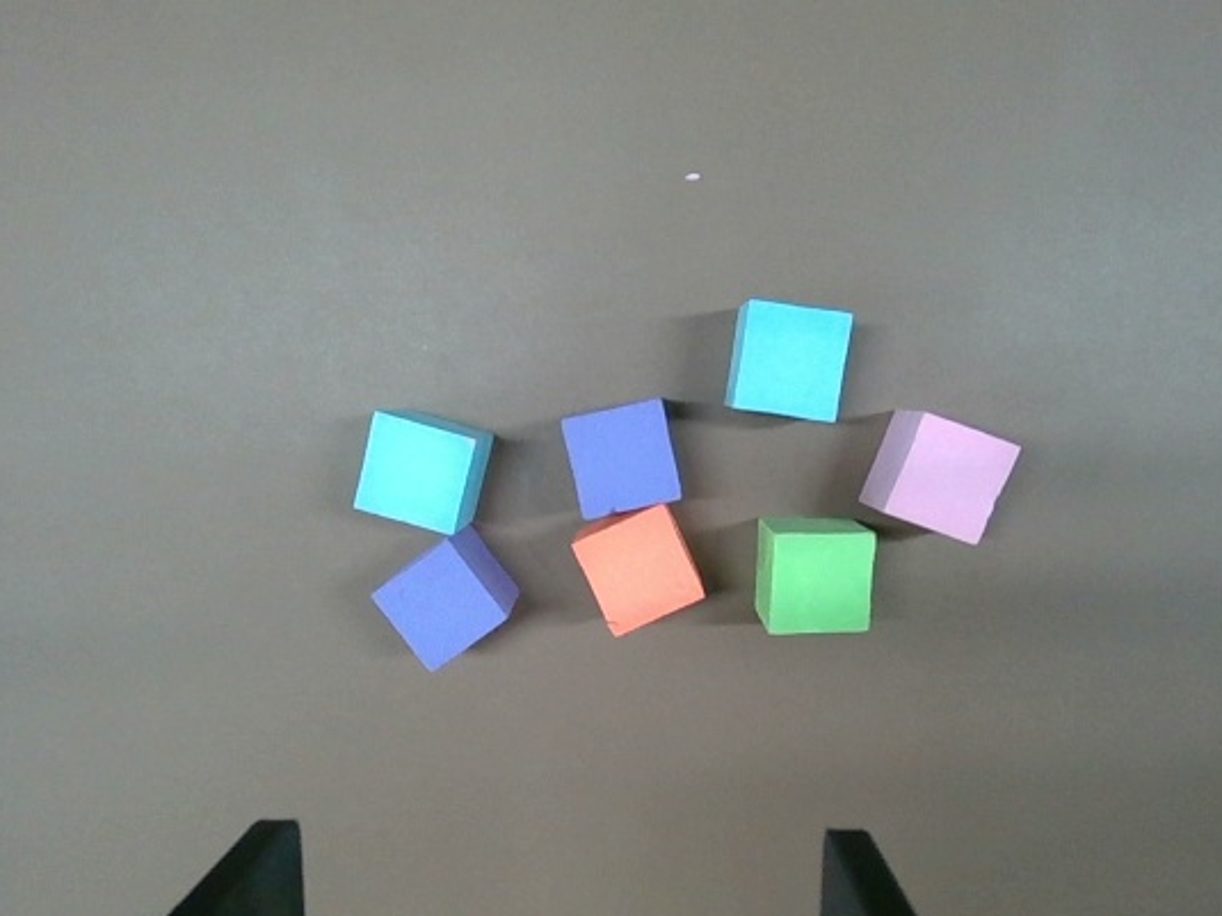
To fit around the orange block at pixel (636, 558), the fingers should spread 59 mm.
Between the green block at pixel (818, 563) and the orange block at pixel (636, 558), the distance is 107 mm.
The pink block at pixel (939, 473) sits 508 mm from the camera.
